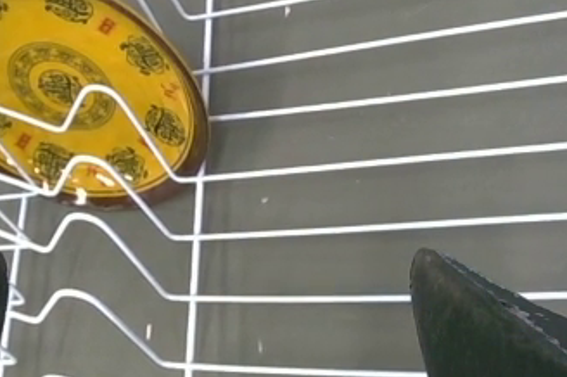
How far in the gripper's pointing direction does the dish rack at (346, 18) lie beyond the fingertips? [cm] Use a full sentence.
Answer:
The along-axis distance from the fingertips to the dish rack at (346, 18) works out to 20.5 cm.
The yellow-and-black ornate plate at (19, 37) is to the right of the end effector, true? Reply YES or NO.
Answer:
NO
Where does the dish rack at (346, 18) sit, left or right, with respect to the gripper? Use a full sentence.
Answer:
With the gripper as reference, the dish rack at (346, 18) sits to the right.
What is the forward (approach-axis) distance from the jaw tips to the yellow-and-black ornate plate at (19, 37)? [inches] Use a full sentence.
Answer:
Ignoring sideways offset, the yellow-and-black ornate plate at (19, 37) is ahead of the fingertips along the approach axis by 6.6 in.
